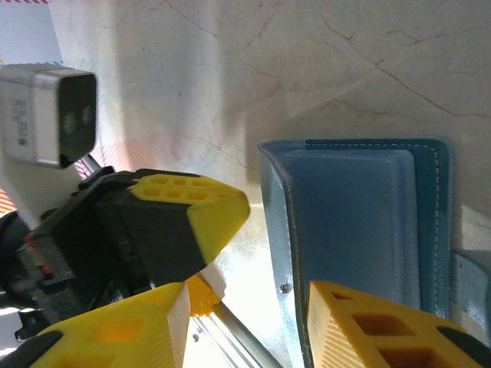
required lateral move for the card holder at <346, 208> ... Right
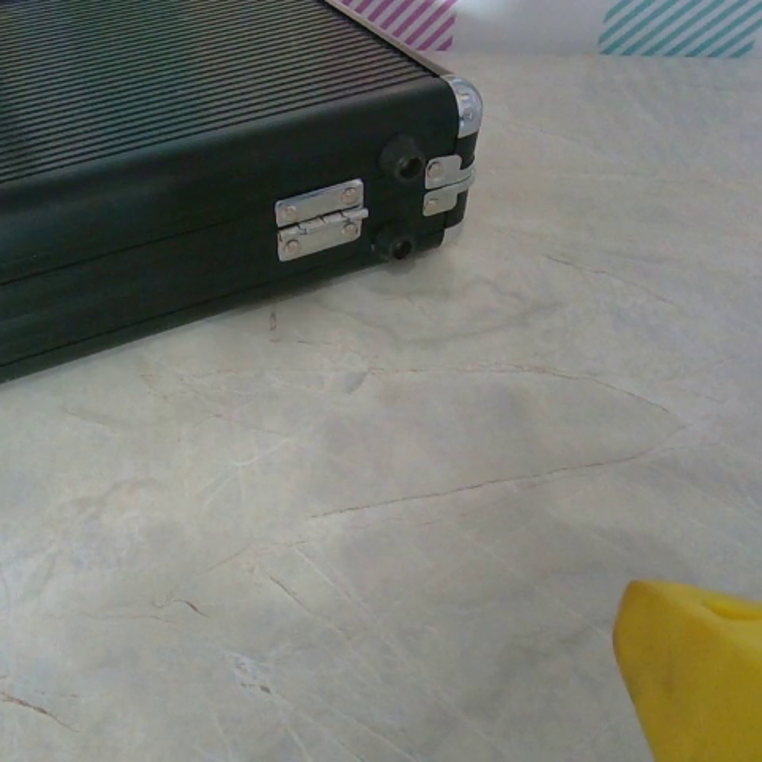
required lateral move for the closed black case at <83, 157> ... Left
